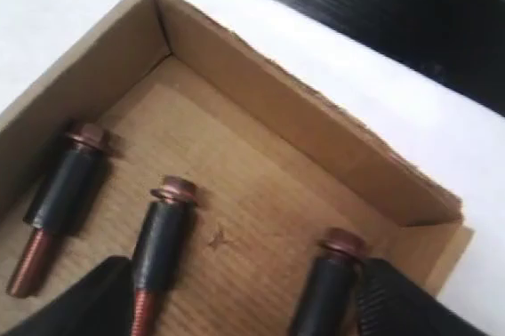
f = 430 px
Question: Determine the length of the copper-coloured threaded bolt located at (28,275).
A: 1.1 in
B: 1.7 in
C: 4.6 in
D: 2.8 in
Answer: A: 1.1 in

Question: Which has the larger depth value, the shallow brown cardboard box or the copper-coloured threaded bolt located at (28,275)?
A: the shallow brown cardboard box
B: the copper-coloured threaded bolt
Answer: A: the shallow brown cardboard box

